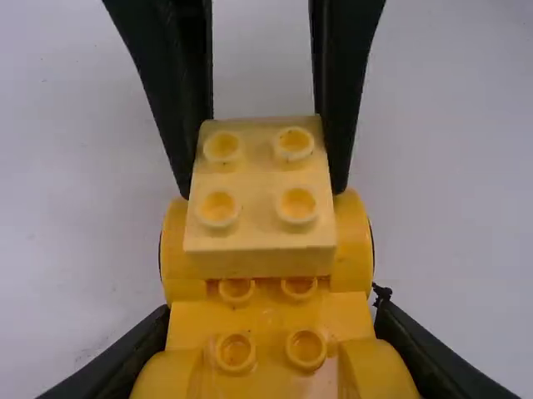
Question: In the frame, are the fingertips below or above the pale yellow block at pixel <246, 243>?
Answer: below

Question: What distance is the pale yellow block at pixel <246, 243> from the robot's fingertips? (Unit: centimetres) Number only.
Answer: 4

